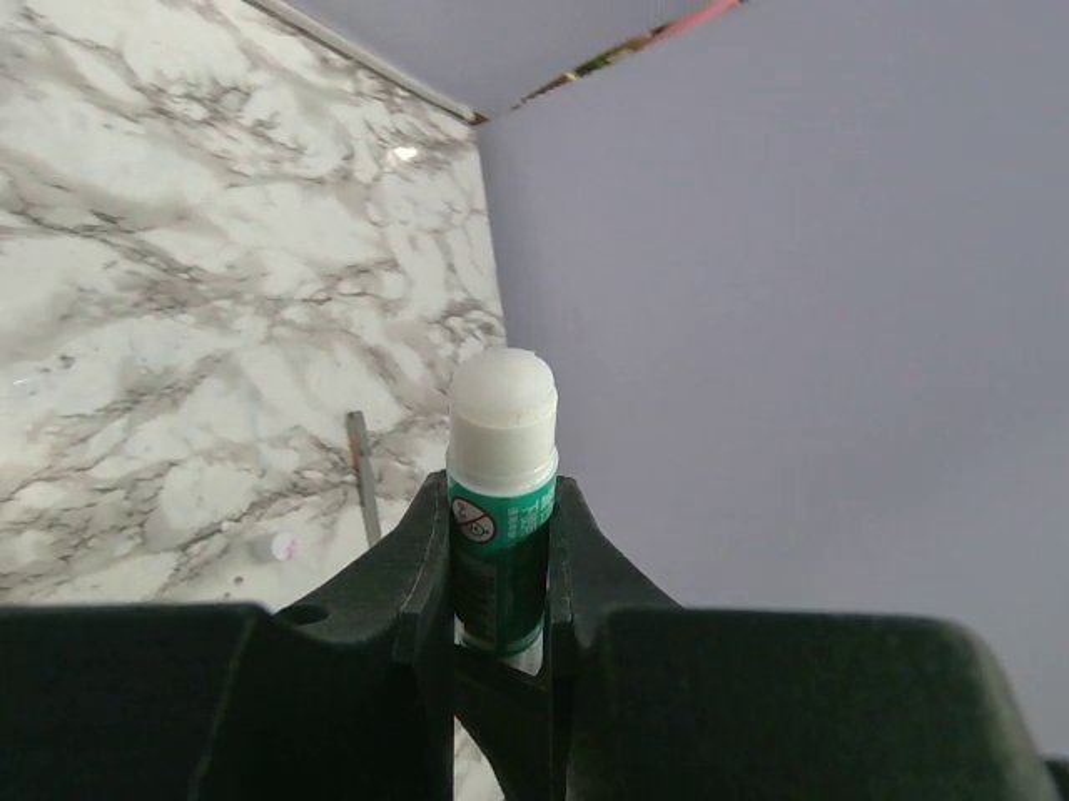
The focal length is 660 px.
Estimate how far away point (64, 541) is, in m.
0.343
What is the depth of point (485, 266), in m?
0.742
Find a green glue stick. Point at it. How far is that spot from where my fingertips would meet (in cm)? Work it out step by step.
Where the fingertips would meet: at (510, 491), depth ≈ 14.9 cm
Green glue stick: at (503, 396), depth ≈ 10.2 cm
Forward = object depth - fingertip depth = 10.2 - 14.9 = -4.7 cm
Right of the fingertips ≈ 0.1 cm
Down from the fingertips ≈ -2.1 cm
Total distance = sqrt(forward^2 + right^2 + down^2) = sqrt((-4.7)^2 + 0.1^2 + (-2.1)^2) = 5.1 cm
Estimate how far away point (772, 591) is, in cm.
65.2
